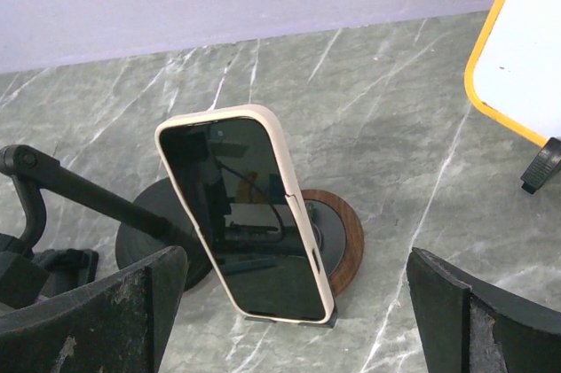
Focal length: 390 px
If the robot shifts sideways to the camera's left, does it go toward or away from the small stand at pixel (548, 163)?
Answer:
Away from.
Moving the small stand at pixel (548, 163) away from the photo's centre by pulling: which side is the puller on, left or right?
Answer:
Right.
